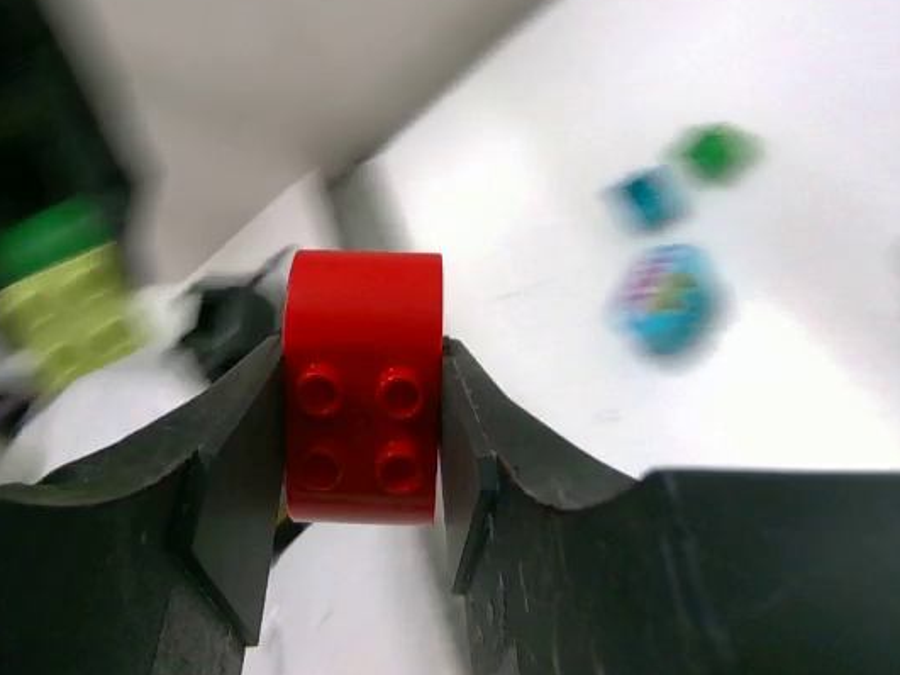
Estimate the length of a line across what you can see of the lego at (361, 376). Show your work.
Physical size ≈ 5.5 cm
Opposite edges: (357, 522), (365, 252)
Size in pixels = sqrt((365 - 357)^2 + (522 - 252)^2) = 270 px
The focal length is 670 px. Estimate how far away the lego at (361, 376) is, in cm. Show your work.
Distance from the camera = focal length * physical size / size in pixels = 670 * 5.5 / 270 = 13.6 cm
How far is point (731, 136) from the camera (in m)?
0.45
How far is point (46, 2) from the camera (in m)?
0.20
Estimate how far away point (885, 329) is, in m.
0.34
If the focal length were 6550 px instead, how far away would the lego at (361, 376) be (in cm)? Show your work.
Distance from the camera = focal length * physical size / size in pixels = 6550 * 5.5 / 270 = 133.4 cm
